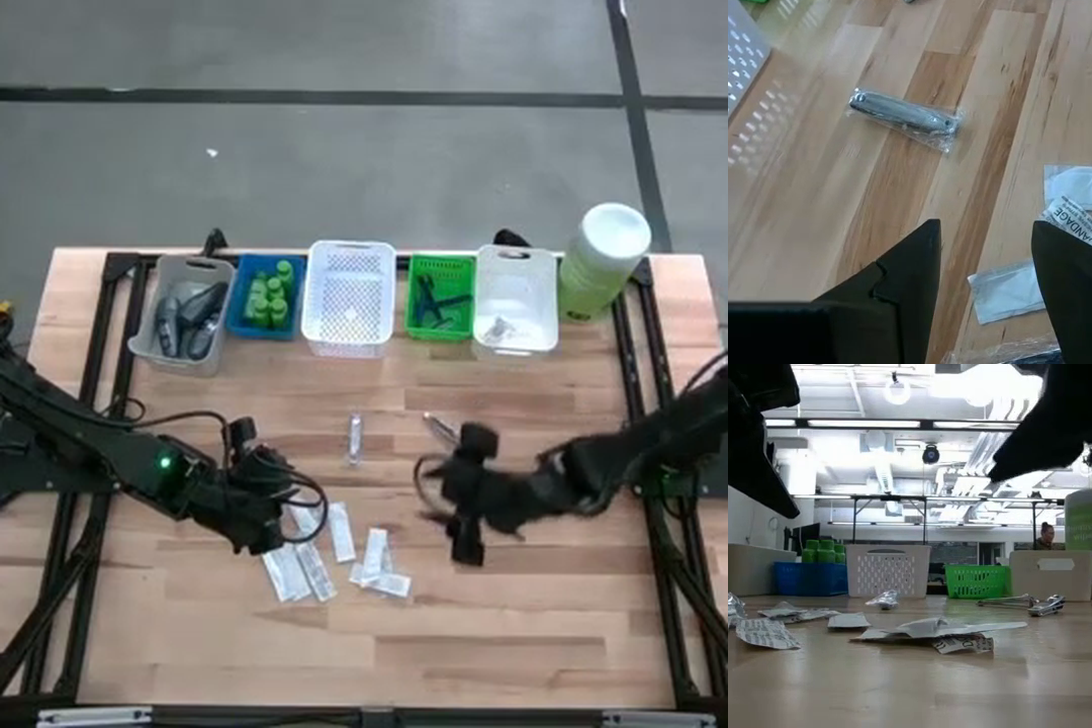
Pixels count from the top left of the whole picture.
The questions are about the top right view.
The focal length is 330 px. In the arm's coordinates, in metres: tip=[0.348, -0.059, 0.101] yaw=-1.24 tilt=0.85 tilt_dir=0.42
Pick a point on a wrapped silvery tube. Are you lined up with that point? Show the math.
Wrapped silvery tube: at (903, 113)
Going straight down, the gripper lands at: (991, 290)
Error right in the image ≈ -0.054 m
Error up in the image ≈ 0.116 m
Image right, in the arm's axes = (cos(yaw), sin(yaw)) = (cos(-1.24), sin(-1.24)) = (0.325, -0.946)
Image up, in the arm's axes = (-sin(yaw), cos(yaw)) = (0.946, 0.325)
Move = error right × image right + error up × image up = -0.054 × (0.325, -0.946) + 0.116 × (0.946, 0.325) = (0.092, 0.089) m
Target = tip + move = (0.348, -0.059) + (0.092, 0.089) = (0.440, 0.030) m
Distance to move = √(0.092² + 0.089²) = 0.128 m
Lined up (within 0.02 m)? 0.128 ≥ 0.02, so no
